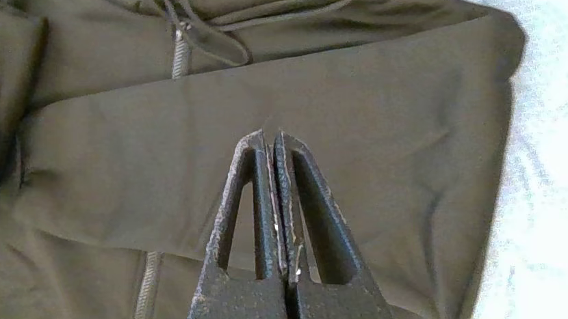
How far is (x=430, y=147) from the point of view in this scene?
0.358 m

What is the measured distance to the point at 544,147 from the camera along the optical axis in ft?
1.213

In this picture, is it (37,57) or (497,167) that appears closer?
(497,167)

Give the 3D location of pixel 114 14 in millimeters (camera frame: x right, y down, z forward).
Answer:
(-171, -147, 427)

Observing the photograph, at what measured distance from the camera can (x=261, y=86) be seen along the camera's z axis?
1.286 ft

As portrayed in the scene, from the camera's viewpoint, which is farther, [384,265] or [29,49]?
[29,49]

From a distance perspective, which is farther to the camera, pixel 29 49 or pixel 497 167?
pixel 29 49

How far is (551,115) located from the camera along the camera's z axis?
0.370m

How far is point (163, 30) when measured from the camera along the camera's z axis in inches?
16.65

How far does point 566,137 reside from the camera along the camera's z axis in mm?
367

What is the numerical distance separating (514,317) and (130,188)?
350 millimetres

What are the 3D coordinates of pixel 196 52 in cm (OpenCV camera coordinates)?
(-8.5, -10.3, 41.6)

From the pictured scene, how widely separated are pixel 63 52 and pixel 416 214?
1.270ft

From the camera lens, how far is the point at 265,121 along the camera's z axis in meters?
0.389

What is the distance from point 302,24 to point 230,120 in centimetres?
10.5

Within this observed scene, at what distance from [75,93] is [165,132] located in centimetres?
12.3

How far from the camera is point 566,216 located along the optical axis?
36.3 centimetres

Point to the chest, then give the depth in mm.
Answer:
[112, 54], 436 mm
